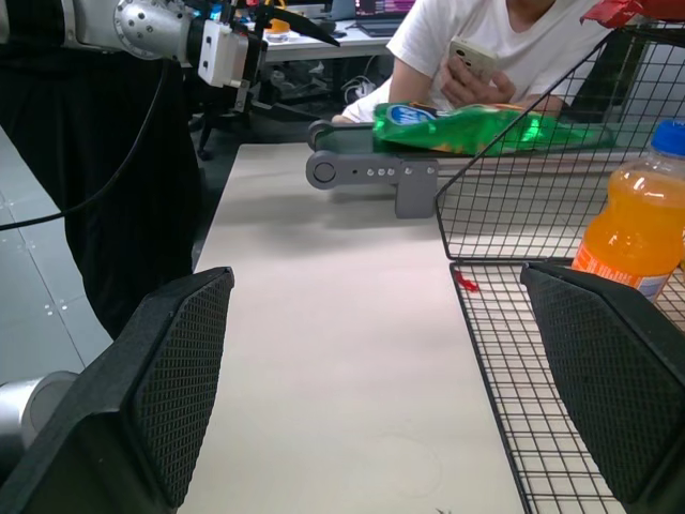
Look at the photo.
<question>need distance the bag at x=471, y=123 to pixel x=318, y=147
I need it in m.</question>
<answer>0.161</answer>
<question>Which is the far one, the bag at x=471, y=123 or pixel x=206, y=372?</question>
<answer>bag at x=471, y=123</answer>
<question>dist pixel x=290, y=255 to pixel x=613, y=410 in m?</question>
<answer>0.368</answer>
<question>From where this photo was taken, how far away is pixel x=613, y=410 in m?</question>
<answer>0.069</answer>
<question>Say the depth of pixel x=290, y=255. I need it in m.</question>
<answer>0.424</answer>
